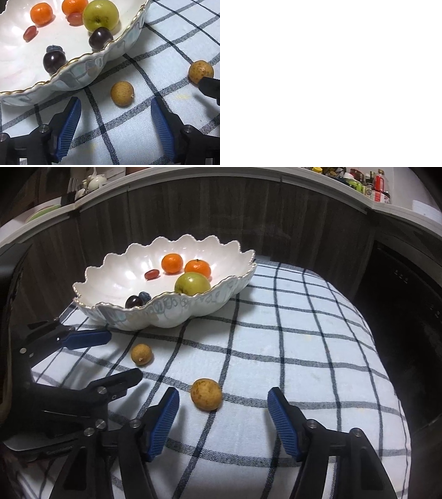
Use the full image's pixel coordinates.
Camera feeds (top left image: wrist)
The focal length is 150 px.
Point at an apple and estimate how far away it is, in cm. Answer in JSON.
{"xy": [100, 15], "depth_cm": 17.4}
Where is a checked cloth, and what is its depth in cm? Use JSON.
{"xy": [190, 12], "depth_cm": 22.2}
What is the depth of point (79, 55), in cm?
18.3
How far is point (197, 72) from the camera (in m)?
0.129
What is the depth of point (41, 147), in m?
0.060
